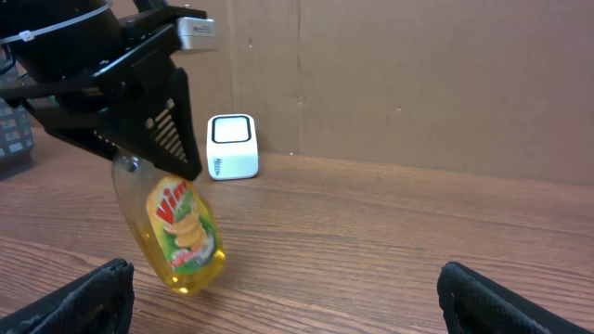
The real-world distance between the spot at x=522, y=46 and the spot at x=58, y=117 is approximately 23.7 in.
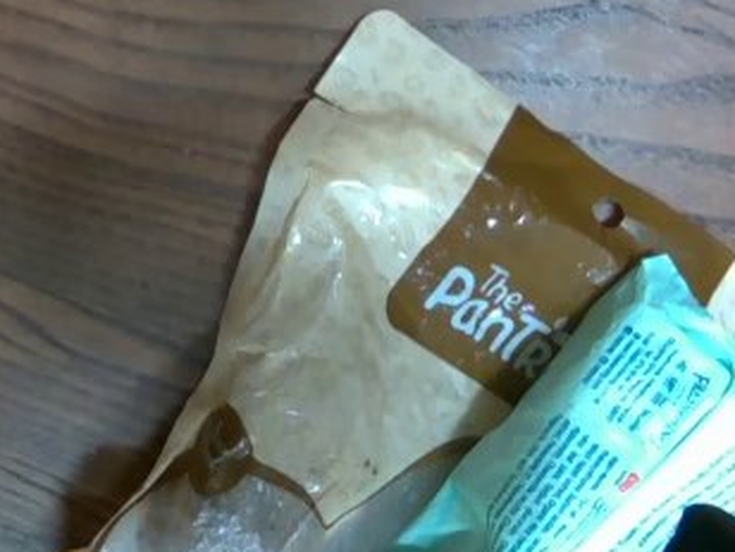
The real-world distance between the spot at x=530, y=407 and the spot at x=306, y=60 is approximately 3.9 in.
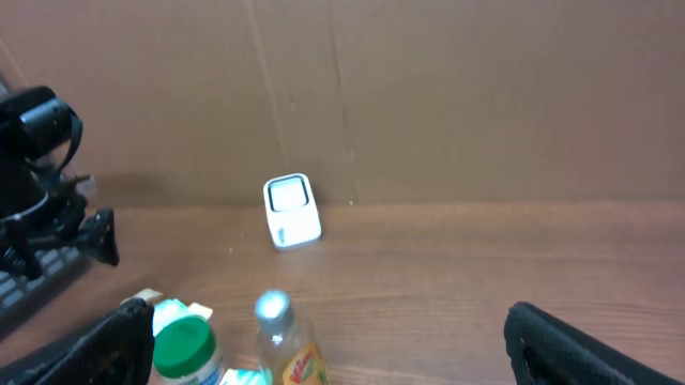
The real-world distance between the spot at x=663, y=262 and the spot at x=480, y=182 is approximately 11.0 in.
